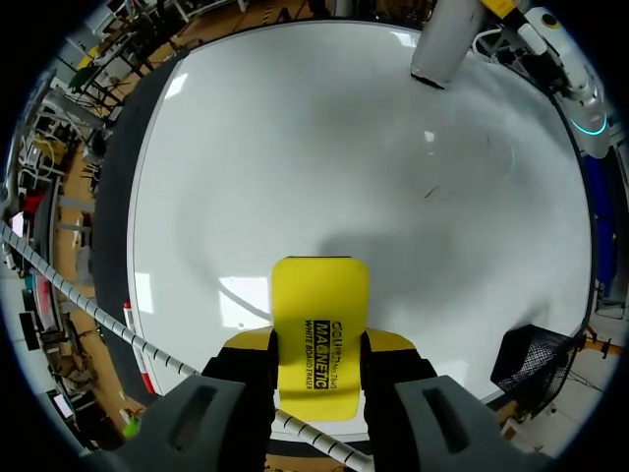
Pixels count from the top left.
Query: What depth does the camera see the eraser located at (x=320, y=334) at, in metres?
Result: 0.09
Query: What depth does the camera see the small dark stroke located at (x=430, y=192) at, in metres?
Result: 0.17
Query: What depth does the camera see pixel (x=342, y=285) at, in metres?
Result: 0.09
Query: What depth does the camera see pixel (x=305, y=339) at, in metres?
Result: 0.09
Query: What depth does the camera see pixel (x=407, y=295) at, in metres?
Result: 0.16
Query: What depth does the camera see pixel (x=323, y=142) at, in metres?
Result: 0.17
